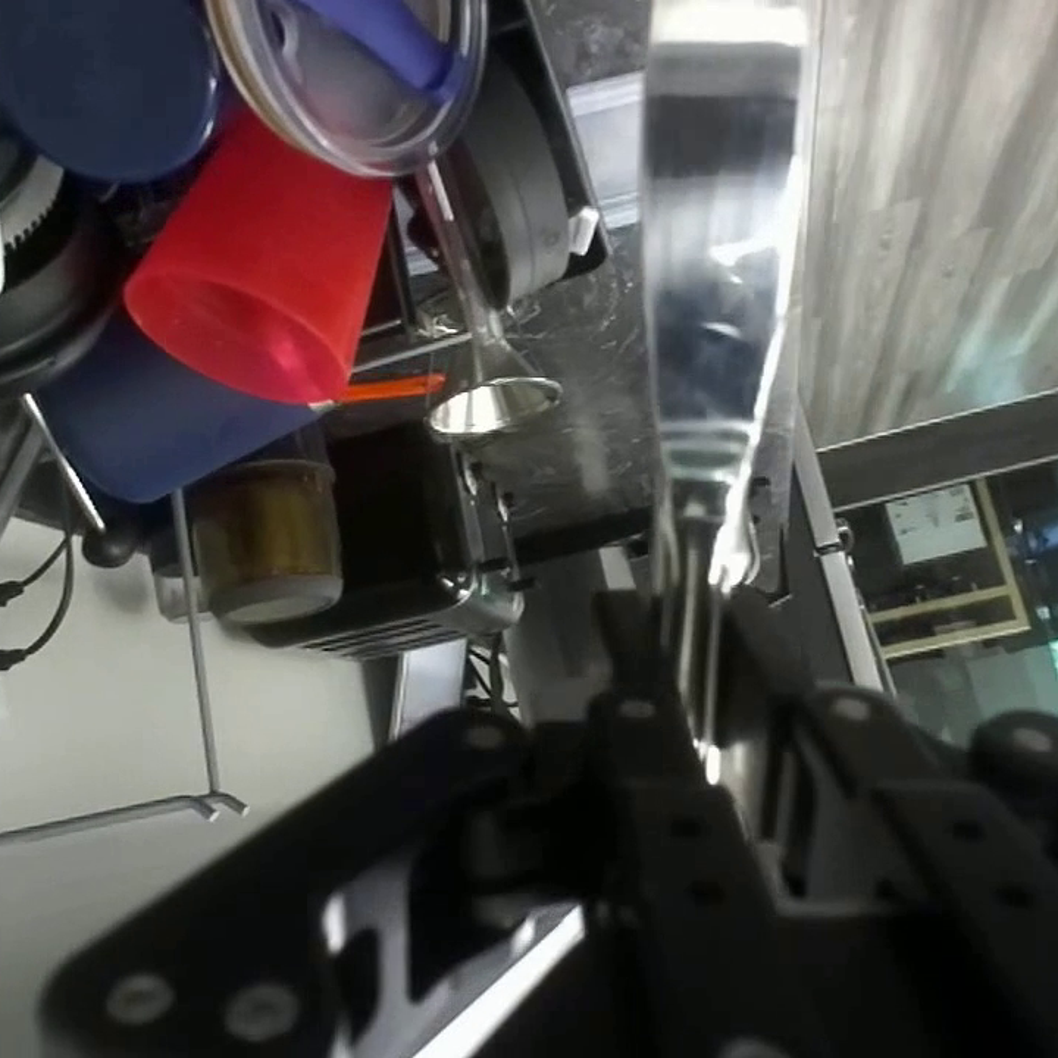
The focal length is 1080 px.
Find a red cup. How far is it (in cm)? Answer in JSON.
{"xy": [250, 281], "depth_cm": 32.5}
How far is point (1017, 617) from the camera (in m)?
5.490
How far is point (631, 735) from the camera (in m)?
0.122
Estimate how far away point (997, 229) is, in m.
3.095
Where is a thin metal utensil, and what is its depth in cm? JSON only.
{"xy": [726, 60], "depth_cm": 13.9}
